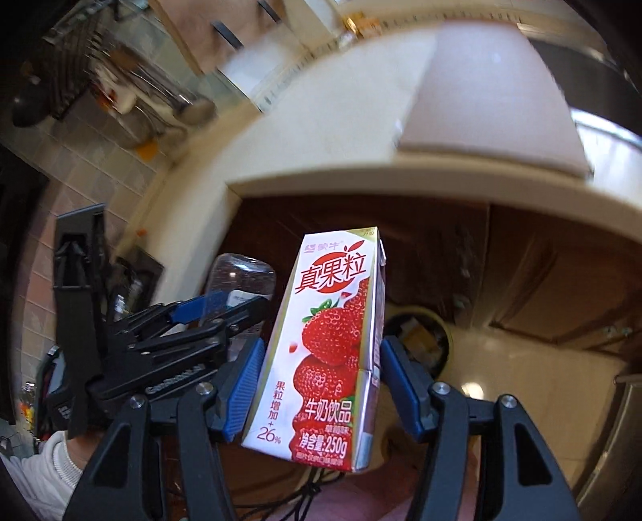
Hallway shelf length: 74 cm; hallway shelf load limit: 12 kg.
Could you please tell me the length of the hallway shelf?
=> 74 cm
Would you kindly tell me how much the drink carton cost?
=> Sorry, the photo can't tell me that.
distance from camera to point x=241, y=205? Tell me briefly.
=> About 14.4 inches.
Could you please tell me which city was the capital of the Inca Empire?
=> Cusco was the capital of the Inca Empire.
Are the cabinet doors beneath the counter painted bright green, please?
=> No, the cabinet doors are brown.
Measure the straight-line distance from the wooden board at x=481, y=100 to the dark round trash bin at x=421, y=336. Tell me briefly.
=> Approximately 26.8 inches.
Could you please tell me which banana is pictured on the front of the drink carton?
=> It shows strawberries, not a banana.
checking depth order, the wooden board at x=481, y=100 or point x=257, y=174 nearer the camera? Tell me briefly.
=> The wooden board at x=481, y=100 sits closer.
